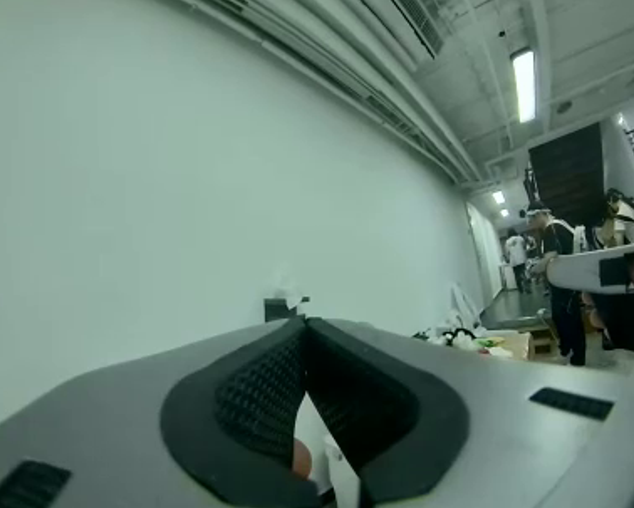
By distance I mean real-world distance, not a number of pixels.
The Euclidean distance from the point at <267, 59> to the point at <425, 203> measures 7.3 feet.
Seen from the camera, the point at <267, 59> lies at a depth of 4.1 feet.
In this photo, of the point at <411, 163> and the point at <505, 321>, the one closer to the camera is the point at <411, 163>.
